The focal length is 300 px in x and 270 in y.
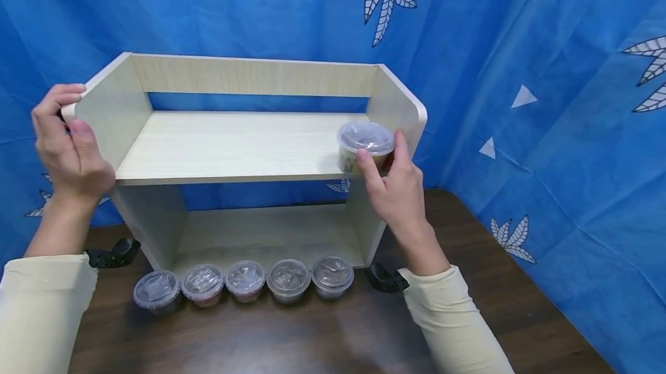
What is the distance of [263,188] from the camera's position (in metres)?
0.698

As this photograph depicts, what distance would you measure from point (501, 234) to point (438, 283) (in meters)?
0.477

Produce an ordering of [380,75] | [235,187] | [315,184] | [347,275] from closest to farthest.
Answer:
[380,75] < [347,275] < [235,187] < [315,184]

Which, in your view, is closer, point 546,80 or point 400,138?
point 400,138

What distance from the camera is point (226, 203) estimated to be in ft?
2.257

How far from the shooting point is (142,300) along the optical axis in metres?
0.475

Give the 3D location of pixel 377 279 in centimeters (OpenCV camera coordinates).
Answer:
(5.6, 12.8, 37.5)

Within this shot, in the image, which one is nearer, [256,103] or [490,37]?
[256,103]

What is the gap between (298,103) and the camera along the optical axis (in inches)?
21.90

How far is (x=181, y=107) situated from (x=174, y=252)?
0.316 meters

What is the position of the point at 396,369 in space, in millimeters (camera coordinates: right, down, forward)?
(104, 332, 497)

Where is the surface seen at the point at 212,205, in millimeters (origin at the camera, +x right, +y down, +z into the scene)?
(-277, 47, 678)

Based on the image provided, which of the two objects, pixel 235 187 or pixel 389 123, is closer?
pixel 389 123

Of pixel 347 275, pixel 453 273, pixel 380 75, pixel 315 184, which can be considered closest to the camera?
pixel 453 273

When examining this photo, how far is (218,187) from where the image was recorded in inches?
26.13

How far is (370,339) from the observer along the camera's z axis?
53.0 centimetres

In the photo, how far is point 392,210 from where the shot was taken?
13.86 inches

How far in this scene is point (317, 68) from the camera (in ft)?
1.614

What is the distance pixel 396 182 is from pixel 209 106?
14.61 inches

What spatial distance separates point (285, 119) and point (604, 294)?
2.169 feet

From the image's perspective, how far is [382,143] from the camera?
1.317 feet

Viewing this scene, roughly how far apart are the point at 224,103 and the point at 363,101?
25.9cm

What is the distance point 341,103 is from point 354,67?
0.086m
